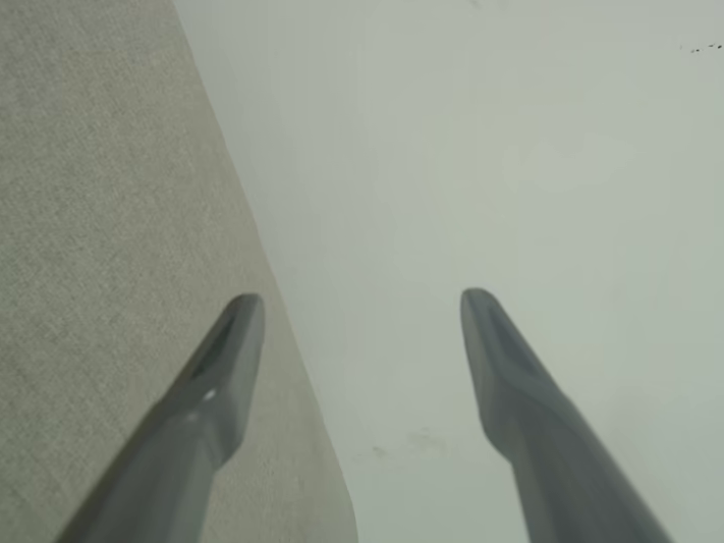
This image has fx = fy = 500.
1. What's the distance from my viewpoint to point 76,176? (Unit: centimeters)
About 22.1 centimeters.
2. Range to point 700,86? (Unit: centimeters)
About 57.4 centimeters.
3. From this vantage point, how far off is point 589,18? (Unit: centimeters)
About 53.9 centimeters.
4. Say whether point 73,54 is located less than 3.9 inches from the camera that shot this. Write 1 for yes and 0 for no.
0
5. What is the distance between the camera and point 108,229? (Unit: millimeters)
About 238 millimeters.
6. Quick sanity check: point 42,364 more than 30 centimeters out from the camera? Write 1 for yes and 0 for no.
0
